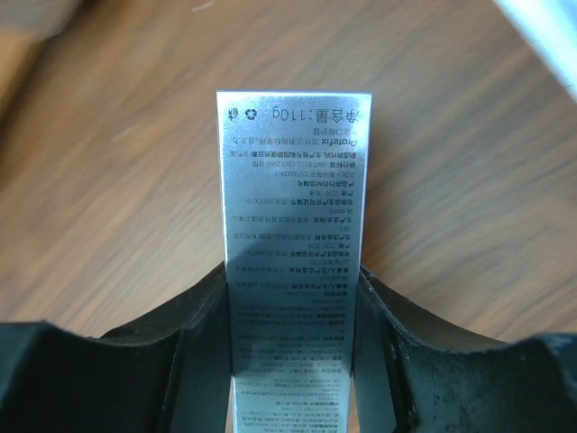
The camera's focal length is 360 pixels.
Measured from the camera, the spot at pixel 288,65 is 182 mm away.
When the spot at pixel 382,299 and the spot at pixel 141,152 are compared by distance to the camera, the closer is the spot at pixel 382,299.
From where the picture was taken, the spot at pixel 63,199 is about 234 mm away.
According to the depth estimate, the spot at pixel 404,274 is 191 mm from the camera.
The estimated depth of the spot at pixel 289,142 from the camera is 100 mm.
